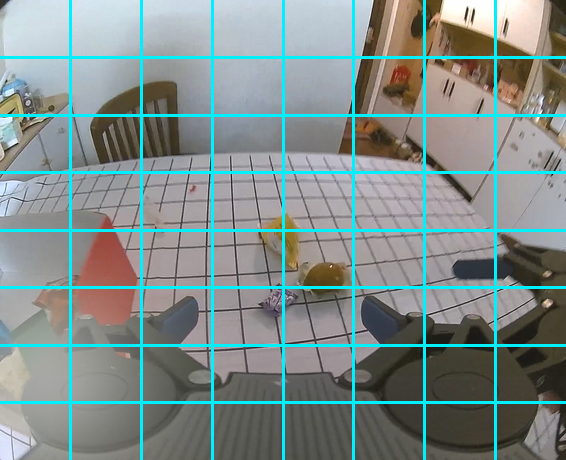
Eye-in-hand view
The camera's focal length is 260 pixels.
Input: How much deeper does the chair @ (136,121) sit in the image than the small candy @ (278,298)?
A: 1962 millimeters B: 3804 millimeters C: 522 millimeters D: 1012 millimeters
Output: C
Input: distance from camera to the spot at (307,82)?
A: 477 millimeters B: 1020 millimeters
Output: B
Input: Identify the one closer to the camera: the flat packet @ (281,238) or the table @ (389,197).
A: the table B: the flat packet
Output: B
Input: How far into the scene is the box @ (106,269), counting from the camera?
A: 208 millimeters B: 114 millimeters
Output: A
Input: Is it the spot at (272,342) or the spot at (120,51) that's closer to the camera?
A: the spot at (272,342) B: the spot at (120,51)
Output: A
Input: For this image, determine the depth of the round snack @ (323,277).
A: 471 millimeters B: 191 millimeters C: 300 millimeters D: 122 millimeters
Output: C
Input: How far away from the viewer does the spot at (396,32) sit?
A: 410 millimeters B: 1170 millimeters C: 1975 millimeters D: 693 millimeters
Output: C
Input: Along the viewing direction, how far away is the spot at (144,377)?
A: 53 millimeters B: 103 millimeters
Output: A
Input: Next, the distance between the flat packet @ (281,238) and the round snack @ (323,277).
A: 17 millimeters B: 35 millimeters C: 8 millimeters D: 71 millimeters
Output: D
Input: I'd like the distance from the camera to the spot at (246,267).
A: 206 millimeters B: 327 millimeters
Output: B
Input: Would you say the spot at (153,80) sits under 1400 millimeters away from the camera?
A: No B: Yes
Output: B
